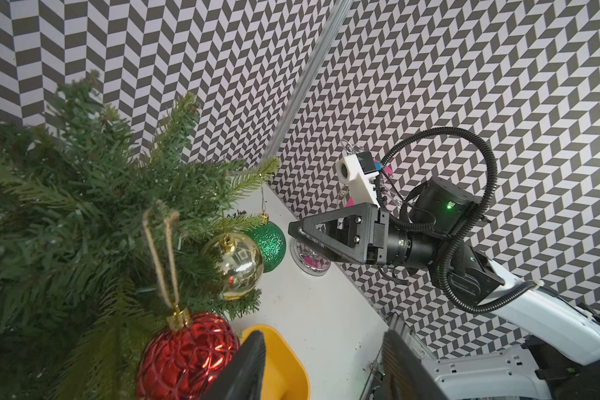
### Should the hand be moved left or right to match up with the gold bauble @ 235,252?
left

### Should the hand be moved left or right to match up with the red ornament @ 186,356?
left

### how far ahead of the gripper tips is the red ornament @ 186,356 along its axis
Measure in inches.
approx. 0.5 in

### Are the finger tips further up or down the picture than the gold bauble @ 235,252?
down

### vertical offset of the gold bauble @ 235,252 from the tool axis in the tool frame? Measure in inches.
1.3 in down

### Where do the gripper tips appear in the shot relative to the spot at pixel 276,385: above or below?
above

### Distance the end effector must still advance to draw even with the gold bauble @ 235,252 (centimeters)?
approx. 9.2 cm

